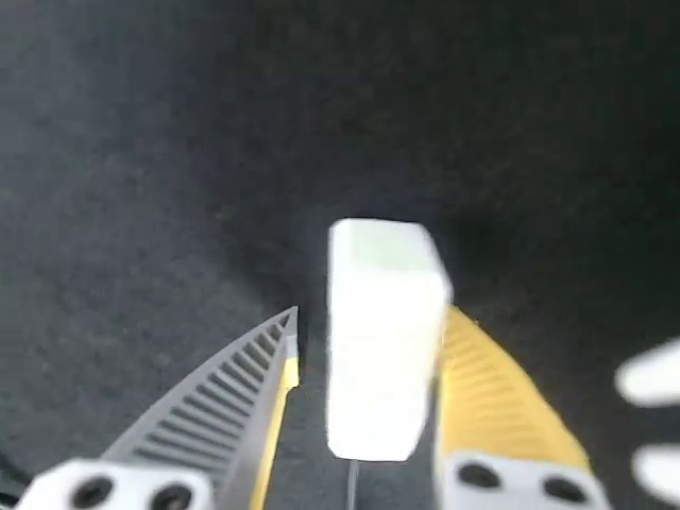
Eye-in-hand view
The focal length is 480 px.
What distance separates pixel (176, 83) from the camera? 0.102 metres
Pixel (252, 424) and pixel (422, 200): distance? 0.061 metres
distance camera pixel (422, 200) 0.111 metres
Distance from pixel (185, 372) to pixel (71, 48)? 0.084 metres
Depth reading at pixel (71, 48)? 0.099 metres
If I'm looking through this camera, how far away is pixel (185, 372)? 0.134 metres
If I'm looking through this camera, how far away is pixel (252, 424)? 0.089 metres
